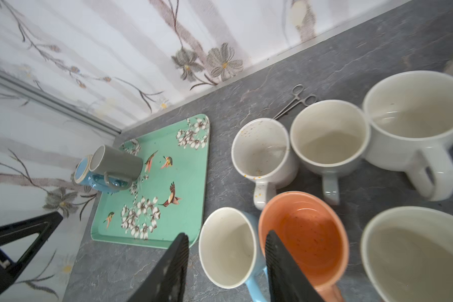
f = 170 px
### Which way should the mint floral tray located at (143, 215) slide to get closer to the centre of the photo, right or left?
right

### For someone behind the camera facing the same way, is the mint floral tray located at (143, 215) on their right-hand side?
no

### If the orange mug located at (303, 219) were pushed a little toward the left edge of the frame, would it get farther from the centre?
no

